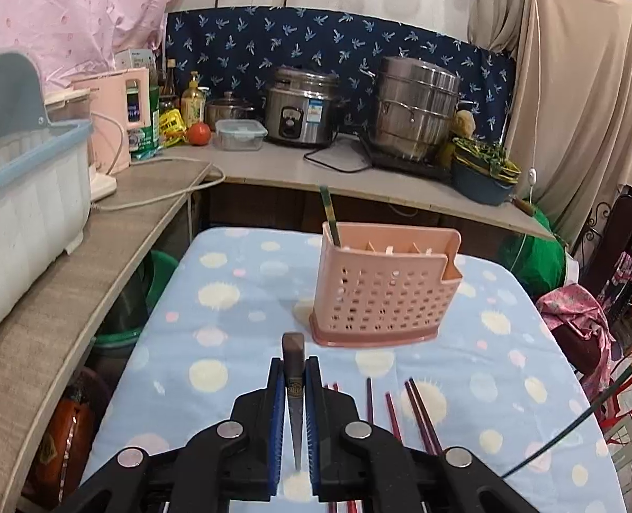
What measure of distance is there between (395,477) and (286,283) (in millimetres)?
450

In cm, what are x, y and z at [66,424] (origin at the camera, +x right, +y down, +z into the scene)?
(-35.7, 23.7, 31.7)

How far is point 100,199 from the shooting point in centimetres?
52.0

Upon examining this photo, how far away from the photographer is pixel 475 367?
0.397 metres

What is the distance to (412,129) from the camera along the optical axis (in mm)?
913

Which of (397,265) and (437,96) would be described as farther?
(437,96)

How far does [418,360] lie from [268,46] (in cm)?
121.0

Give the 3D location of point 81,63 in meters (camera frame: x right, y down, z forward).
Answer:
(-0.606, -0.539, 0.584)

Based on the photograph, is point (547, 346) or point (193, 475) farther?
point (547, 346)

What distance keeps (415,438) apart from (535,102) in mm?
1337

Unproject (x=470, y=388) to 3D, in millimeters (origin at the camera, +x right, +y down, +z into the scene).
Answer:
(206, 168, 367)

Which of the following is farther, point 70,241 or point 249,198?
point 249,198

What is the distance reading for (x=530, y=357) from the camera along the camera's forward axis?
0.426 m

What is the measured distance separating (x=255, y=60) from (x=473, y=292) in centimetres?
113.5

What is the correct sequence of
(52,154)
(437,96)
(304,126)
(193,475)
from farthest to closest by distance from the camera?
1. (304,126)
2. (437,96)
3. (52,154)
4. (193,475)

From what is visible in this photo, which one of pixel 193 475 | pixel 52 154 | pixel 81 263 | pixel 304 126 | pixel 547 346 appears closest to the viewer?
pixel 193 475

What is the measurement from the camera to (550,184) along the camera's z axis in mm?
1224

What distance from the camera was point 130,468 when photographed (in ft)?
0.178

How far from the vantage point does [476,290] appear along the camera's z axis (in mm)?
566

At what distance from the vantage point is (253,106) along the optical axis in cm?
114.6

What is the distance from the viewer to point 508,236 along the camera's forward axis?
1.036 m

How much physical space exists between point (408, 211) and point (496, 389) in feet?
2.122

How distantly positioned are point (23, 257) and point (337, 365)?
0.400m
